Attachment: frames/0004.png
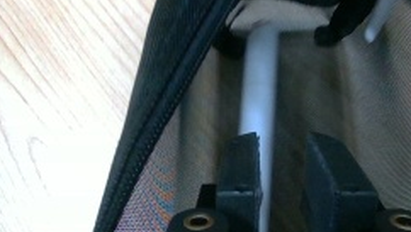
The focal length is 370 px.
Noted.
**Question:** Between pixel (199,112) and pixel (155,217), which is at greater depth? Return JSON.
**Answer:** {"estimate": "pixel (199,112)"}

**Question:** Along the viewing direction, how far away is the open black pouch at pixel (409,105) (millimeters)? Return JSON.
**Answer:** {"estimate_mm": 143}

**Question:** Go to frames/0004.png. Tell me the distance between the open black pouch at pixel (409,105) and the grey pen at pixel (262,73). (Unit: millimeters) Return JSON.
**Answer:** {"estimate_mm": 64}

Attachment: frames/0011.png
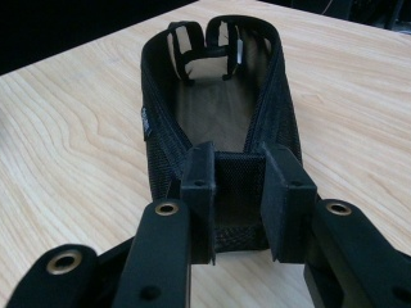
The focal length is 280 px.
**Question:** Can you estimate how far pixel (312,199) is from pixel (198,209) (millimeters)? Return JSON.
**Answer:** {"estimate_mm": 31}

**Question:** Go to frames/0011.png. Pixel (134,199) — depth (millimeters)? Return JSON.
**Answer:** {"estimate_mm": 191}

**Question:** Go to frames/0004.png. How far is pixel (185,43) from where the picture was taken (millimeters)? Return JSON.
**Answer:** {"estimate_mm": 75}

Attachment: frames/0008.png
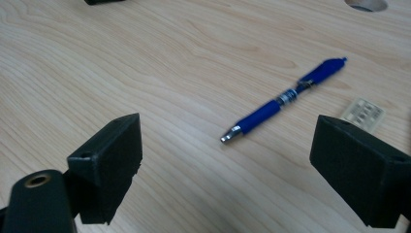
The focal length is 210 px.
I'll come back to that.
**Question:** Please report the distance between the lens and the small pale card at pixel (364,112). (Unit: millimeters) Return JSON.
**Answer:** {"estimate_mm": 155}

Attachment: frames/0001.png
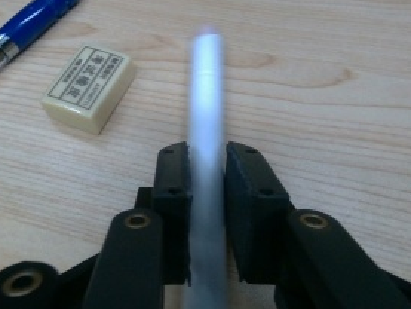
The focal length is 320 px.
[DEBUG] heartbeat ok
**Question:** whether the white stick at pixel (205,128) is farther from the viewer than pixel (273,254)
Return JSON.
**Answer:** {"estimate": true}

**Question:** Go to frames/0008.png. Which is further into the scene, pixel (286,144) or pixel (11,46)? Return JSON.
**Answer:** {"estimate": "pixel (11,46)"}

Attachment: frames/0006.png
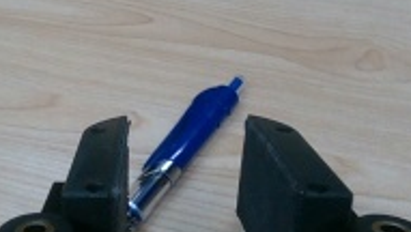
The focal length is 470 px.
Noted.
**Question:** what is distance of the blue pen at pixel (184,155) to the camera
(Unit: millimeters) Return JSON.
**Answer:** {"estimate_mm": 180}

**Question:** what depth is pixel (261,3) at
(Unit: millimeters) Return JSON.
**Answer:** {"estimate_mm": 247}

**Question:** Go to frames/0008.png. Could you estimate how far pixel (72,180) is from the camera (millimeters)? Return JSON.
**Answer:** {"estimate_mm": 63}

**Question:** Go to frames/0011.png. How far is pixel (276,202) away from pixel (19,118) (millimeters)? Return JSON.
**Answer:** {"estimate_mm": 281}

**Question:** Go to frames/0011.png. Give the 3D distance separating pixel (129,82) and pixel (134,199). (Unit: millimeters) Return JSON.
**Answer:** {"estimate_mm": 161}

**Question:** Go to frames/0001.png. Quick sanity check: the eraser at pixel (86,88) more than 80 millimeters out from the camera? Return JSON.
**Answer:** {"estimate": true}

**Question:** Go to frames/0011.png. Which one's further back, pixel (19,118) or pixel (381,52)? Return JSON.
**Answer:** {"estimate": "pixel (381,52)"}

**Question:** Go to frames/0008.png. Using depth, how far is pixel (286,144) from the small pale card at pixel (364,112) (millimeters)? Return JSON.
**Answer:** {"estimate_mm": 62}

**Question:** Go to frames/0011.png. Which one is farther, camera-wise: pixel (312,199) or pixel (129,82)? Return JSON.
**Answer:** {"estimate": "pixel (129,82)"}

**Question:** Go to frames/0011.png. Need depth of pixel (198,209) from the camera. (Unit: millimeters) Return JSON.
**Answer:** {"estimate_mm": 76}

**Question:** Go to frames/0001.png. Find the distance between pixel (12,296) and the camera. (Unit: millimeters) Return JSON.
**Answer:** {"estimate_mm": 52}

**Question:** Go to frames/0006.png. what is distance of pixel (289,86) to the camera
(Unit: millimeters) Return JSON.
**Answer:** {"estimate_mm": 212}

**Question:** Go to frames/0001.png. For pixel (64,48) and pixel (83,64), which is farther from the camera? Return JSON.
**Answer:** {"estimate": "pixel (64,48)"}

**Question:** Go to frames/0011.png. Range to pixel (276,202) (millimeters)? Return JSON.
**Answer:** {"estimate_mm": 82}

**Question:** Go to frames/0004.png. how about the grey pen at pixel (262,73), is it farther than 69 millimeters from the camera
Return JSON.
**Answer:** {"estimate": true}

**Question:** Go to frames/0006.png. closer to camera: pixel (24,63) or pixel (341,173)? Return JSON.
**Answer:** {"estimate": "pixel (341,173)"}

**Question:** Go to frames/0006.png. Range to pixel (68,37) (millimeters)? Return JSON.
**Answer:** {"estimate_mm": 234}

